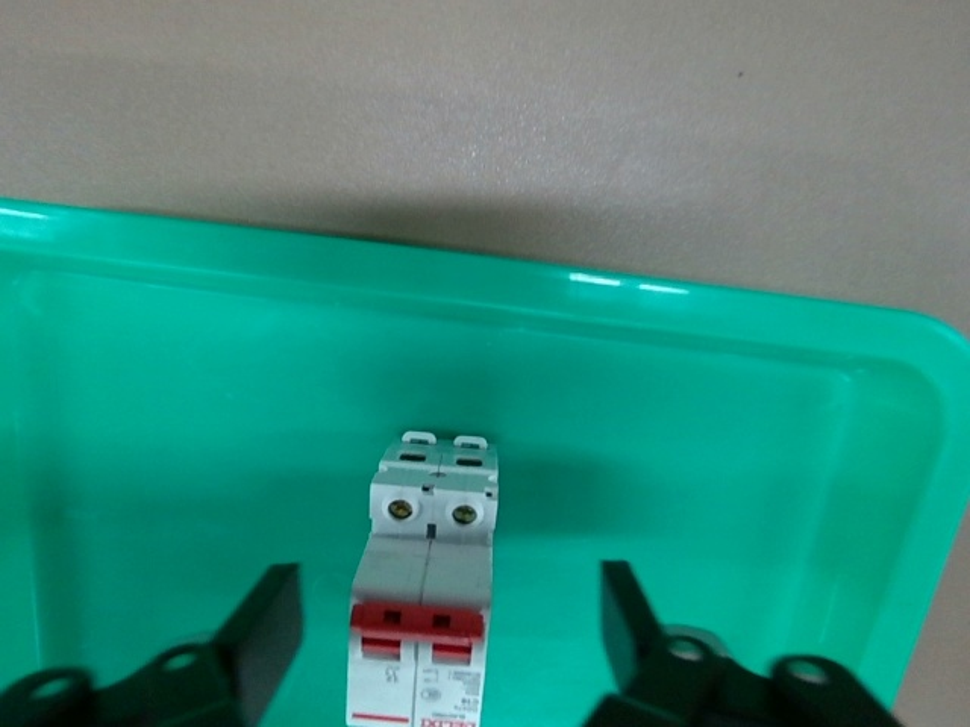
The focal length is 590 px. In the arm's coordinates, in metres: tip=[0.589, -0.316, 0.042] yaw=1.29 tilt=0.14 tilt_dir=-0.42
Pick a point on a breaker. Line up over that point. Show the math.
Breaker: pixel (422, 583)
Where the gripper would land: (449, 579)
Error right in the picture ≈ -0.006 m
Error up in the picture ≈ 0.008 m
Picture right, in the arm's axes = (cos(yaw), sin(yaw)) = (cos(1.29), sin(1.29)) = (0.277, 0.961)
Picture up, in the arm's axes = (-sin(yaw), cos(yaw)) = (-0.961, 0.277)
Move = error right * picture right + error up * picture up = -0.006 * (0.277, 0.961) + 0.008 * (-0.961, 0.277) = (-0.009, -0.004) m
Target = tip + move = (0.589, -0.316) + (-0.009, -0.004) = (0.580, -0.320) m
Distance to move = sqrt((-0.009)^2 + (-0.004)^2) = 0.010 m
Lined up before the move (within 0.02 m)? 0.010 < 0.02, so yes
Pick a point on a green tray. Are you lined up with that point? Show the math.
Green tray: pixel (209, 382)
Where the gripper would land: (449, 579)
Error right in the picture ≈ -0.086 m
Error up in the picture ≈ 0.044 m
Picture right, in the arm's axes = (cos(yaw), sin(yaw)) = (cos(1.29), sin(1.29)) = (0.277, 0.961)
Picture up, in the arm's axes = (-sin(yaw), cos(yaw)) = (-0.961, 0.277)
Move = error right * picture right + error up * picture up = -0.086 * (0.277, 0.961) + 0.044 * (-0.961, 0.277) = (-0.066, -0.070) m
Target = tip + move = (0.589, -0.316) + (-0.066, -0.070) = (0.523, -0.386) m
Distance to move = sqrt((-0.066)^2 + (-0.070)^2) = 0.096 m
Lined up (within 0.02 m)? 0.096 >= 0.02, so no
